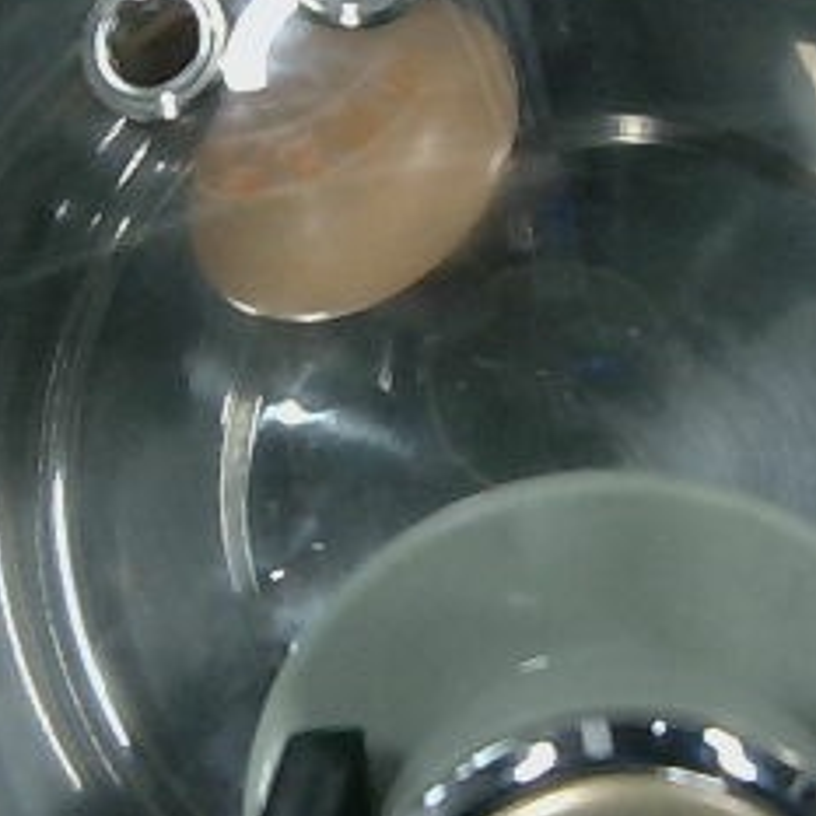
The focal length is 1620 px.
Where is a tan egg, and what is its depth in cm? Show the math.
Pixel: (351, 166)
Endpoints: (195, 187), (513, 135)
Apparent size = sqrt((513 - 195)^2 + (187 - 135)^2) = 322 px
True size ≈ 5.0 cm
Distance from the camera = focal length * true size / apparent size = 1620 * 5.0 / 322 = 25.2 cm
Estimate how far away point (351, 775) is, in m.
0.144
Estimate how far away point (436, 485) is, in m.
0.281
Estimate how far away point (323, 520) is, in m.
0.281
